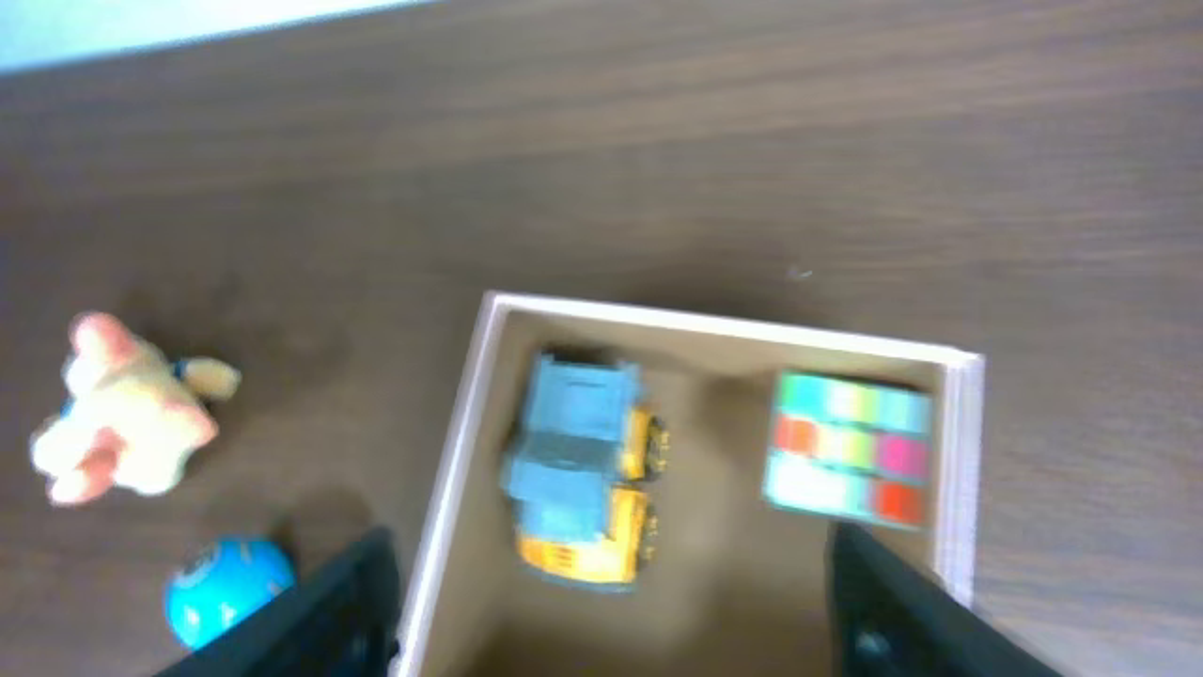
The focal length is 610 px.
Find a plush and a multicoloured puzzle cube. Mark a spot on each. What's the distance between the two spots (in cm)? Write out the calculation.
Plush: at (132, 425), depth ≈ 34.3 cm
Multicoloured puzzle cube: at (850, 442), depth ≈ 25.7 cm
Gap across the image ≈ 37.0 cm
Depth gap = 34.3 − 25.7 = 8.6 cm
Total distance = √(gap across the image² + depth gap²) = √(37.0² + 8.6²) = 38.0 cm
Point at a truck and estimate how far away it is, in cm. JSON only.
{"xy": [587, 450], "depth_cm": 26.6}
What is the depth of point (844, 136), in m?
0.361
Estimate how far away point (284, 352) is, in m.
0.407
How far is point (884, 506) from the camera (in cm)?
24.7
